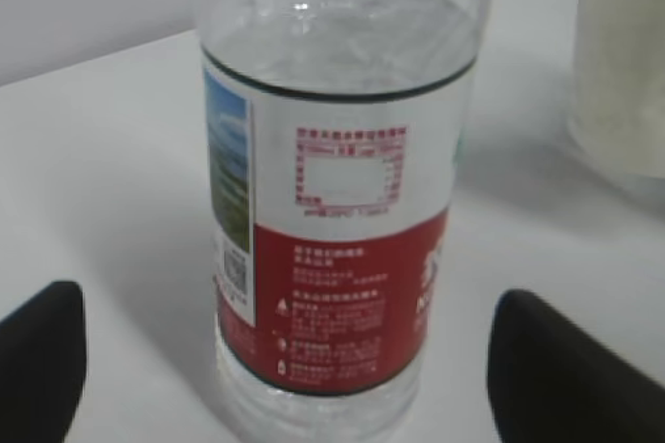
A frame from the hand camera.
If both were identical tools, which would look smaller to this wrist camera, the cup near (636, 114) or the bottle near (353, 189)?
the cup
Suppose the cup near (636, 114) stays put and the gripper edges right from the camera's view. Does the gap between them shrink?
yes
To put the cup near (636, 114) dead centre, is aiming the camera a bit more to the left the correct fix?
no
To focus on the bottle near (353, 189) instead of the cup near (636, 114), should a photographer set the lens nearer or farther?
nearer
